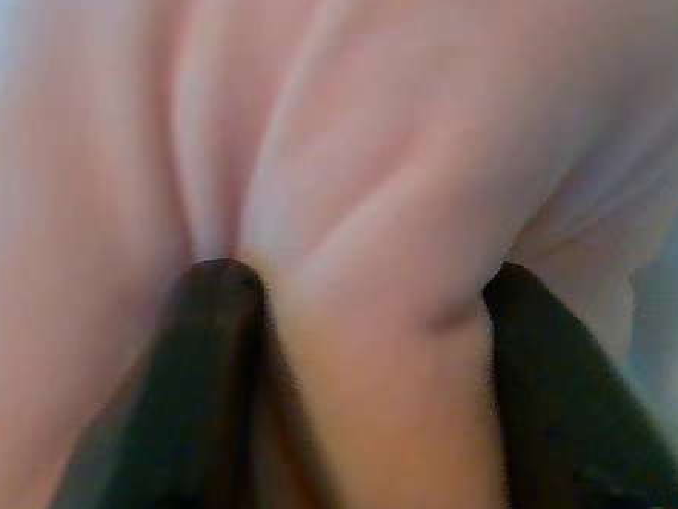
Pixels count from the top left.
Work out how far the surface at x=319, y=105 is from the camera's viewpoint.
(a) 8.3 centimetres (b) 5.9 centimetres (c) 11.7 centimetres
a
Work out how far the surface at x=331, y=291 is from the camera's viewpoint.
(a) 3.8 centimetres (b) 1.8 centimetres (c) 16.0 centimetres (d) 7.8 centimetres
d
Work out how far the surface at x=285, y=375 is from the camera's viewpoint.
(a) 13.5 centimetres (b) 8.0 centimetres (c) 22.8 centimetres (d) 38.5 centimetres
b
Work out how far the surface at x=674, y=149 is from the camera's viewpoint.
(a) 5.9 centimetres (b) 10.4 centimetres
b
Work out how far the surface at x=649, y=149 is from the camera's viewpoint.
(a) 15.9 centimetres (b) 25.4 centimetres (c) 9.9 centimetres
c
